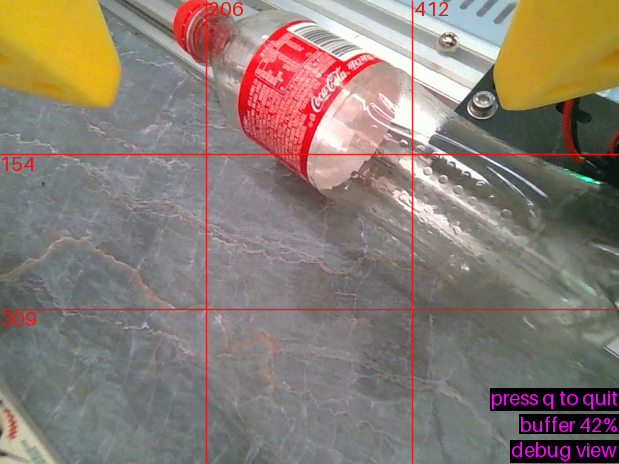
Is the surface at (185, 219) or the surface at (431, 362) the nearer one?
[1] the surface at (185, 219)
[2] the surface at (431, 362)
[2]
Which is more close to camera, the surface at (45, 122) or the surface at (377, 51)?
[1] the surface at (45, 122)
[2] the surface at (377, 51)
[2]
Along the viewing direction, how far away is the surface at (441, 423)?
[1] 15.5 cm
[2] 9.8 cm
[1]
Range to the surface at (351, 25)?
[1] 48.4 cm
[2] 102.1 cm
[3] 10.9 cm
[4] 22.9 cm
[4]
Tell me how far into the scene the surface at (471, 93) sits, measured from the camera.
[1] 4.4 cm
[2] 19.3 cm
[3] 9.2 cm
[2]
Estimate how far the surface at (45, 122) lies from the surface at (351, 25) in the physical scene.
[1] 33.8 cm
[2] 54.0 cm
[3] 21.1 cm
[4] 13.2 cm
[3]
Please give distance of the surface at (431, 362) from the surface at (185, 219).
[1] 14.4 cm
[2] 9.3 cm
[1]
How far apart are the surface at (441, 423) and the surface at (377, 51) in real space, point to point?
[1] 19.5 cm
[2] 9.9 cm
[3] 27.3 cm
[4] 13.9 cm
[1]
